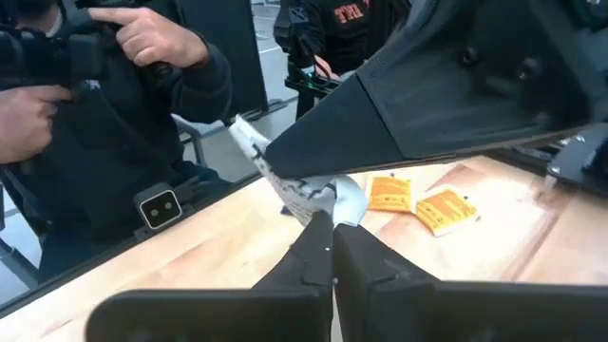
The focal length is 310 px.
1. How far away does the surface at (257, 107) sit from the point where this was shot? I need it in mm. Just the number.
2577
2. i need the depth for the surface at (217, 196)
I need it in mm. Just the number.
451
3. Could you tell me how far apart the surface at (169, 218) and the surface at (252, 138) really are? I need it in mm. Just the number.
343
4. closer one? the surface at (169, 218) / the surface at (579, 48)
surface at (579, 48)
5. Could you estimate how far the surface at (252, 138) is from the camera? I need it in mm. Just the number.
98
6. What's the depth to the surface at (546, 187)? I need it in mm. Just the number.
405
